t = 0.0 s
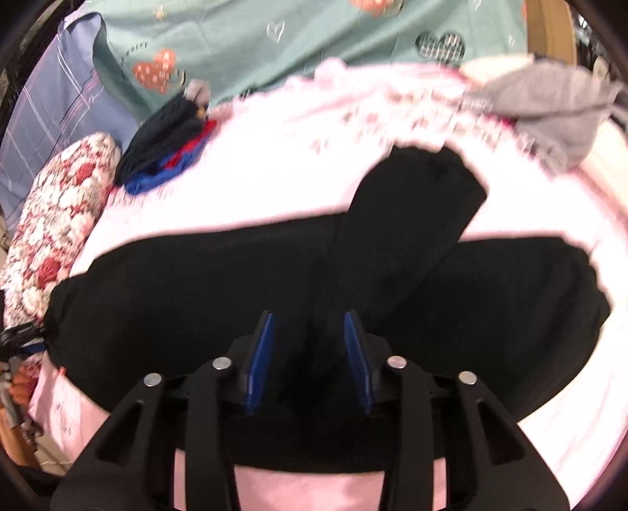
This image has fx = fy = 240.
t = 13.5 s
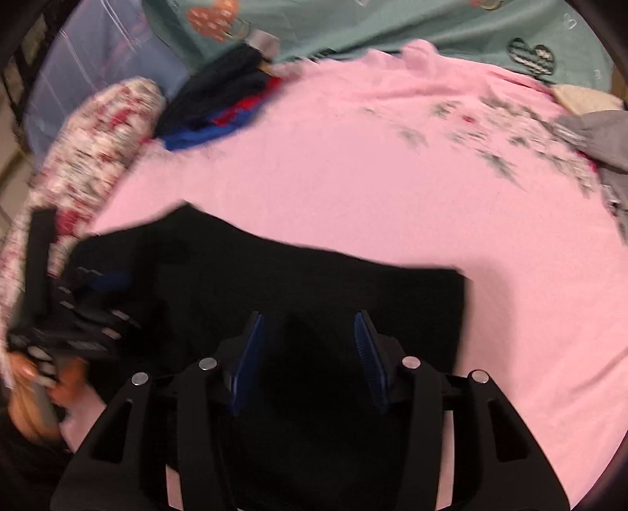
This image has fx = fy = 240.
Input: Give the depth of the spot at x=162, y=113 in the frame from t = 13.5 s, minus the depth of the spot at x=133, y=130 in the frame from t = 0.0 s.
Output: -16.5 centimeters
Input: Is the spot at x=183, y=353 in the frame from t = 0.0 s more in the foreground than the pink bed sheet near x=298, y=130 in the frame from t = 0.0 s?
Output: yes
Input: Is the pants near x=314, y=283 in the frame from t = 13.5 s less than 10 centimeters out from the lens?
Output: no
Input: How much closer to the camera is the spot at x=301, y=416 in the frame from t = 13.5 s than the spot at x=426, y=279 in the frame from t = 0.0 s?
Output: 4.7 centimeters
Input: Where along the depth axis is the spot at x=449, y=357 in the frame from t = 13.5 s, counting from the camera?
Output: ~11.9 centimeters
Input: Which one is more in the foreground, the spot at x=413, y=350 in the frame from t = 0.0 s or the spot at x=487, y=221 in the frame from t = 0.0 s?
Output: the spot at x=413, y=350 in the frame from t = 0.0 s
